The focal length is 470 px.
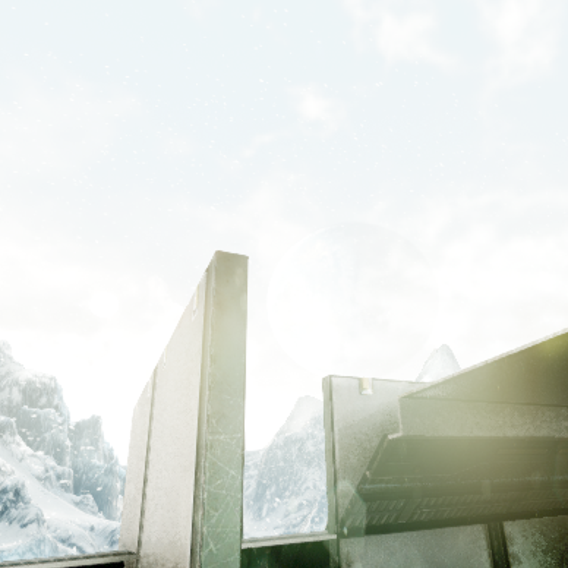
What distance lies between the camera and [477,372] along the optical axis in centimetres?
255

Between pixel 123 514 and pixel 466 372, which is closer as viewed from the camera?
pixel 466 372

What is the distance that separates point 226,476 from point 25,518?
92.9 feet

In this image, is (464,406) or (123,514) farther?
(123,514)

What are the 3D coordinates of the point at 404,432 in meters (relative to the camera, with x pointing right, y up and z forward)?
(0.82, -1.02, 3.01)

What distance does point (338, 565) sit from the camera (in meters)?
3.50

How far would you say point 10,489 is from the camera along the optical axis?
2614 cm

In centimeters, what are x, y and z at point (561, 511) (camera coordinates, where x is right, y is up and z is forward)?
(290, -240, 437)

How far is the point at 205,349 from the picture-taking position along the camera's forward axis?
211cm

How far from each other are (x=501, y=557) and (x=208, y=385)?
3.80 metres

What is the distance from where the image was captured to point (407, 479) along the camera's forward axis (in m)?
3.55

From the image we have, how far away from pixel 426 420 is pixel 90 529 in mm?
32082

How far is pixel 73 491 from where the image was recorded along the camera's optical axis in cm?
4067

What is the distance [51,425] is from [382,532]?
45.8 metres

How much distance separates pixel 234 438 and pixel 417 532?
2.85 m

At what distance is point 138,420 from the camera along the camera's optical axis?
4.52m

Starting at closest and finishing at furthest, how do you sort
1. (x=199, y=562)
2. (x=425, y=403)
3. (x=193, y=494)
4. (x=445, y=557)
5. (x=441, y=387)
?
(x=199, y=562)
(x=193, y=494)
(x=441, y=387)
(x=425, y=403)
(x=445, y=557)

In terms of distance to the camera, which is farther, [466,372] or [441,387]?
[441,387]

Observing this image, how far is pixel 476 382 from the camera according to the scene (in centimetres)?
277

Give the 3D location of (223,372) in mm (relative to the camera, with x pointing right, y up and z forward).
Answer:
(-241, -379, 1985)

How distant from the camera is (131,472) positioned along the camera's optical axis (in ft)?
14.7

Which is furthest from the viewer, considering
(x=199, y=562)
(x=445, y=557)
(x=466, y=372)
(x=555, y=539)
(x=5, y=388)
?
(x=5, y=388)

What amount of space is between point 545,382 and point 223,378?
2153mm
